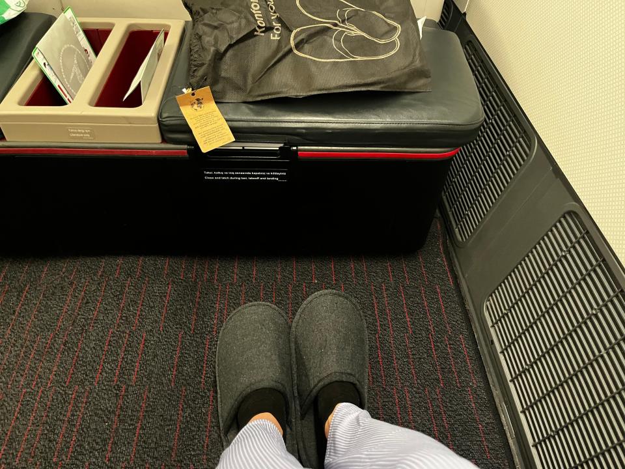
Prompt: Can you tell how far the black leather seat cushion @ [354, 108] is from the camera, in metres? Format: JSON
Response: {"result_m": 0.79}

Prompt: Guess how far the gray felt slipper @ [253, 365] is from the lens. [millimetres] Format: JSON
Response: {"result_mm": 851}

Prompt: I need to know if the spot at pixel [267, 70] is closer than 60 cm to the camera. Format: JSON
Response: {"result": false}

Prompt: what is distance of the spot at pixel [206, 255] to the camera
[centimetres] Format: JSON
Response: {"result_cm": 102}

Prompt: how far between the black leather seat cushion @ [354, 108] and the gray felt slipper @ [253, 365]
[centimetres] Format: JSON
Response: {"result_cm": 41}

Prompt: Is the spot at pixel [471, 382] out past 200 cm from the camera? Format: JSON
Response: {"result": false}

